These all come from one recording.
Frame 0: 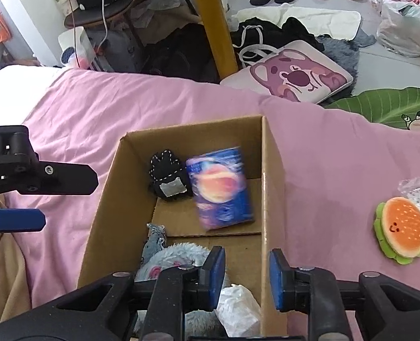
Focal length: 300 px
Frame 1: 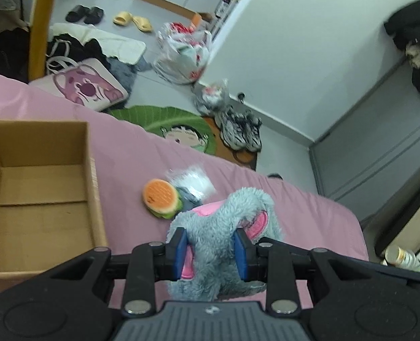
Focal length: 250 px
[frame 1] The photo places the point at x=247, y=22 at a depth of 1.060 meters.
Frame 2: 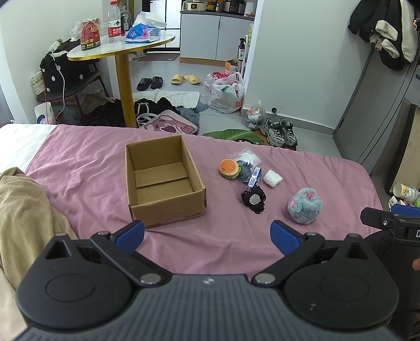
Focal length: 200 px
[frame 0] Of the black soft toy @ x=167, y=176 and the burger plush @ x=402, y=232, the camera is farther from the black soft toy.
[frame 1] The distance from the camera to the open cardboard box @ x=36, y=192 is 0.291 meters.
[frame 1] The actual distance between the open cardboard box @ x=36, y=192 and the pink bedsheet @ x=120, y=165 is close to 0.144 meters.
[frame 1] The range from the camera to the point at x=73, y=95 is 0.838 meters.
